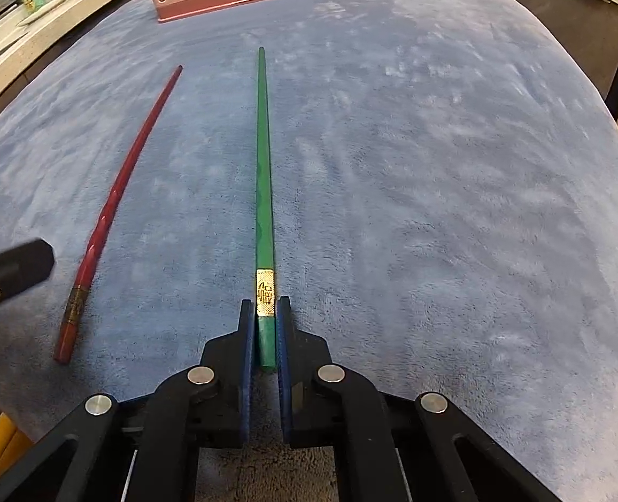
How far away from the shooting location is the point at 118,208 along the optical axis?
16.3cm

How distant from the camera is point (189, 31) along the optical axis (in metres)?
0.28

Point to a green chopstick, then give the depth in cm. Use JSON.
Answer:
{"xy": [263, 168], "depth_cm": 16.5}

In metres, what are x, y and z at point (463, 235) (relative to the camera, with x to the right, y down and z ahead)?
(0.070, -0.006, 0.138)

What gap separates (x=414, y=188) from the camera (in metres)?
0.15

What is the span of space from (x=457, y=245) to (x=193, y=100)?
7.58 inches

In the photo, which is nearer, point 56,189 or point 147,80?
point 56,189

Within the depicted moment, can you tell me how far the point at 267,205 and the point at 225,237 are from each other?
0.080 ft

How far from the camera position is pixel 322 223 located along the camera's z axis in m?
0.15

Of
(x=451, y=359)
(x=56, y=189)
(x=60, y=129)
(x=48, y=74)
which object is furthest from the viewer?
(x=48, y=74)

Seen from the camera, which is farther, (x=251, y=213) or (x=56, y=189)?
(x=56, y=189)

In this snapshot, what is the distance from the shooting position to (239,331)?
99 millimetres

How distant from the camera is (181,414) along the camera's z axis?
0.199ft

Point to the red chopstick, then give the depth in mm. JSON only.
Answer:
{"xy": [107, 211], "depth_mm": 158}

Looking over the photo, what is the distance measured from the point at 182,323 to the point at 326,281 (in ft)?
0.20

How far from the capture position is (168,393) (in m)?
0.07

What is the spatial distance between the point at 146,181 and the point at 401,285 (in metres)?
0.15

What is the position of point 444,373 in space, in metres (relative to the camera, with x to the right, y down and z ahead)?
(0.051, 0.046, 0.111)

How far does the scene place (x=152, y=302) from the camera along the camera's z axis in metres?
0.13
